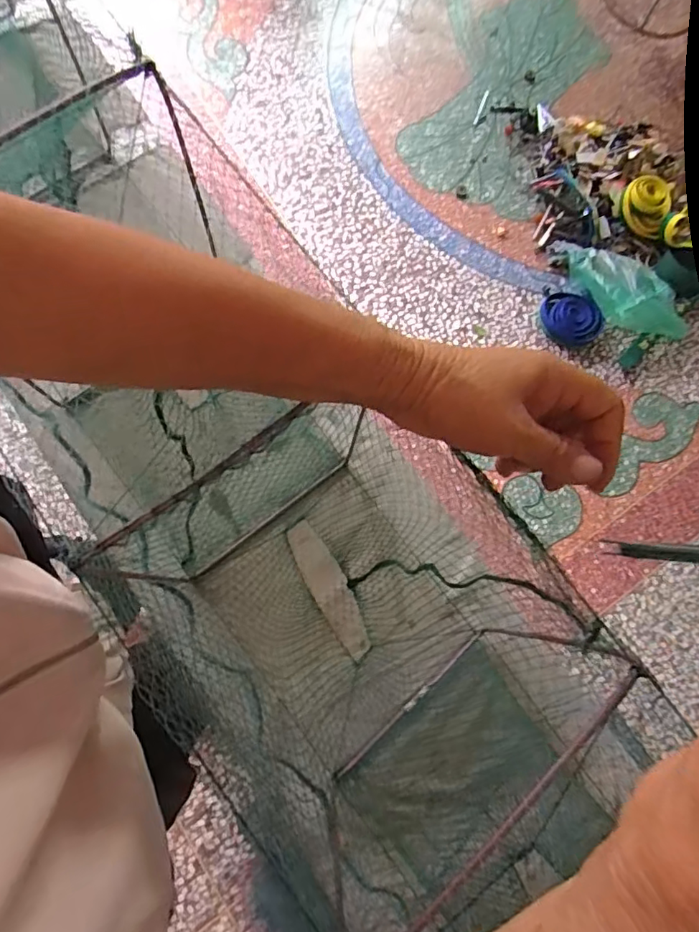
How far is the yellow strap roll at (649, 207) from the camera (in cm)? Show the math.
Endpoints: (647, 174), (647, 239)
Real size ≈ 17.4 cm
Apparent size = 239 − 174 = 65 px
Focal length ≈ 530 px
Distance = focal length × real size / apparent size = 530 × 17.4 / 65 = 141.9 cm
